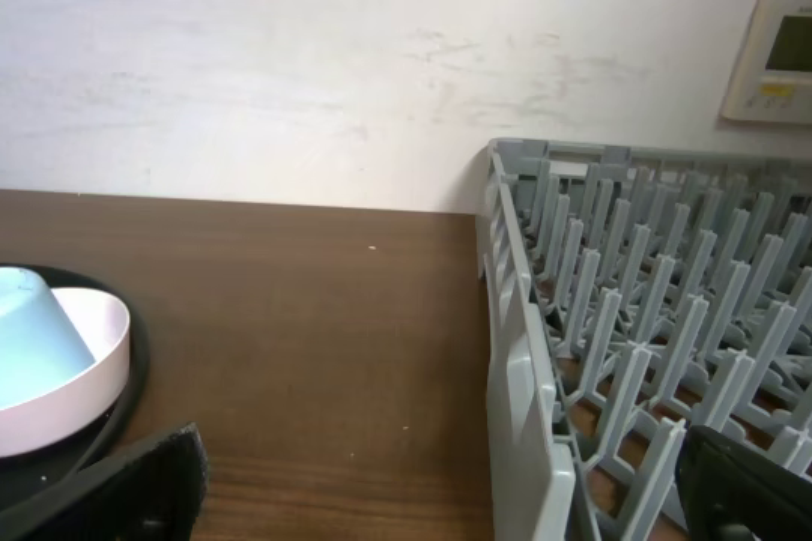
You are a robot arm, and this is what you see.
distance, fingertips to the light-blue cup located at (23,350) - 0.282 m
the white bowl located at (9,430) side relative to gripper (left/right) - left
axial distance tip to the white bowl located at (9,430) - 0.127 m
